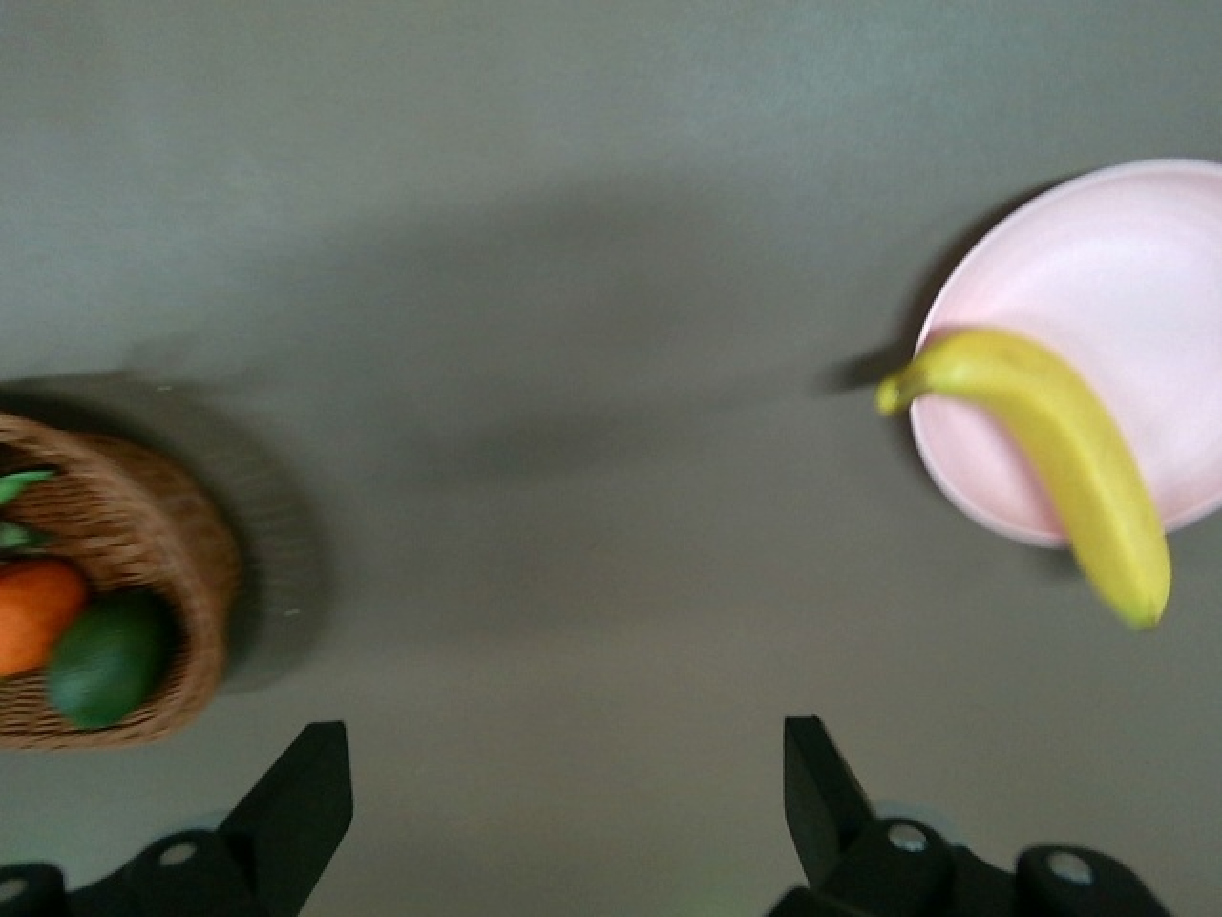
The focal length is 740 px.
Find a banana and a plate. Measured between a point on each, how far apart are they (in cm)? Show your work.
Banana: pixel (1060, 461), depth ≈ 38.2 cm
Plate: pixel (1127, 308), depth ≈ 38.1 cm
Gap in the image plane ≈ 8.7 cm
Depth gap = 38.2 - 38.1 = 0.1 cm
Straight-line distance = √(gap in the image plane² + depth gap²) = √(8.7² + 0.1²) = 8.7 cm
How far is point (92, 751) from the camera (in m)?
0.596
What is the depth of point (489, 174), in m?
0.393
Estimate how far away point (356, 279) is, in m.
0.423
